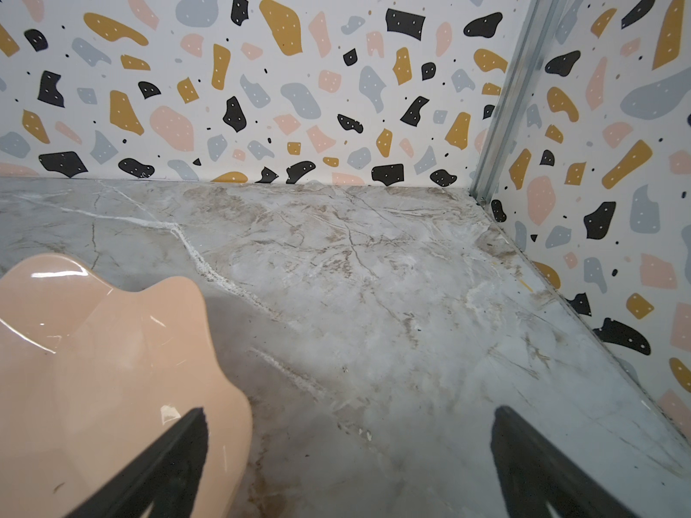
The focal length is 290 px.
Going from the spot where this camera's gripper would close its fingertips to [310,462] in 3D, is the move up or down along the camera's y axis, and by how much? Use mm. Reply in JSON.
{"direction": "down", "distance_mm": 63}

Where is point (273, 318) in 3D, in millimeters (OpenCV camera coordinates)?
(-62, 47, 251)

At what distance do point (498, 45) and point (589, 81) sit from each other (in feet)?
0.432

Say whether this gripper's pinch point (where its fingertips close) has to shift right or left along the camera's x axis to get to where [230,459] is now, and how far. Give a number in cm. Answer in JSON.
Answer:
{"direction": "left", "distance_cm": 4.6}

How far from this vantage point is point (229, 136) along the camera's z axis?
44.1 centimetres

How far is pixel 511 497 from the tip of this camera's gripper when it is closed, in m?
0.051

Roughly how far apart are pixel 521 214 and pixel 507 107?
0.499 feet

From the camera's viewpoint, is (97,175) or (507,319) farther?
(97,175)

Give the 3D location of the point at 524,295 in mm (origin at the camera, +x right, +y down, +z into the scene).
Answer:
(183, 35, 295)

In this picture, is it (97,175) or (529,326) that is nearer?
(529,326)

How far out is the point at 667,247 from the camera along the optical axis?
0.261 m

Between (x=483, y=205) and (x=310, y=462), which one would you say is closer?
(x=310, y=462)

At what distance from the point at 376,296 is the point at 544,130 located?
1.102 feet

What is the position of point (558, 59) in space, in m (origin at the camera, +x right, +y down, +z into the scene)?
(0.277, -0.243, 0.369)

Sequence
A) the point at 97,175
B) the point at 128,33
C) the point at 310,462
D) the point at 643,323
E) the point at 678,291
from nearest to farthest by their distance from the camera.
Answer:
the point at 310,462, the point at 678,291, the point at 643,323, the point at 128,33, the point at 97,175

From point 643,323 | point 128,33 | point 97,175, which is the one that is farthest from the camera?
point 97,175

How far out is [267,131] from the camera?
44.2 cm

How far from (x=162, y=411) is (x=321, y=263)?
180 millimetres

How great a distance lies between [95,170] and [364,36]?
44.1 centimetres

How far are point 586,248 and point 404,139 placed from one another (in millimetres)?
284

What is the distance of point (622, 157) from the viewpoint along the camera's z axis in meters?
0.298

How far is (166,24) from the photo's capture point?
36.0 cm

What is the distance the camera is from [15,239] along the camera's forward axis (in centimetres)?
30.8

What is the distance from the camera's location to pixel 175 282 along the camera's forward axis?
183 mm

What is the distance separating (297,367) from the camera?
0.217 meters

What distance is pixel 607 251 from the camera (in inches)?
12.34

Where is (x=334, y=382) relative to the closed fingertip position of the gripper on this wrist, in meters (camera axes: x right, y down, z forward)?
(-0.009, 0.034, 0.116)
